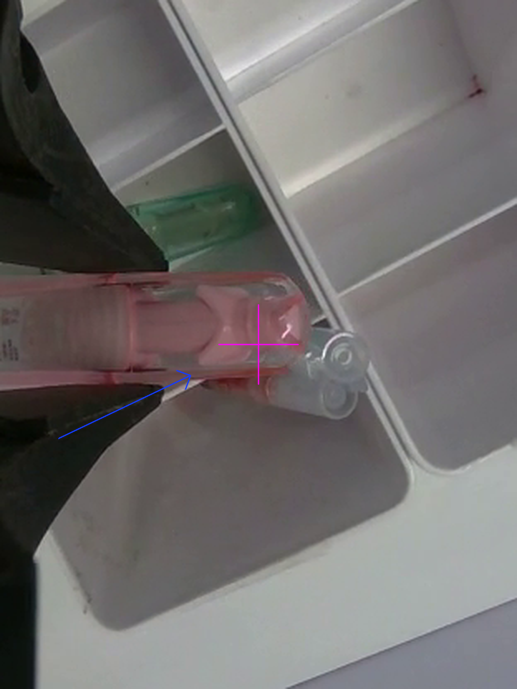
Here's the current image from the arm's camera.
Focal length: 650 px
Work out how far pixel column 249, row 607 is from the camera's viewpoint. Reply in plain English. It's roughly 34.9 cm from the lens.
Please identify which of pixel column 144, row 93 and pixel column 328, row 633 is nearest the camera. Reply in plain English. Going with pixel column 144, row 93.
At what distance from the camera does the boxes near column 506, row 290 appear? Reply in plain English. Its depth is about 21.0 cm.
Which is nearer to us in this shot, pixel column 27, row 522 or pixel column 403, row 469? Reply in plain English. pixel column 27, row 522
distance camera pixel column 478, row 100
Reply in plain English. The camera is 24.6 cm from pixel column 478, row 100.
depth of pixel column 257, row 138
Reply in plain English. 25.0 cm from the camera.
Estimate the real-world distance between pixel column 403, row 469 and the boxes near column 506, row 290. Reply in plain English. Approximately 7.9 cm.
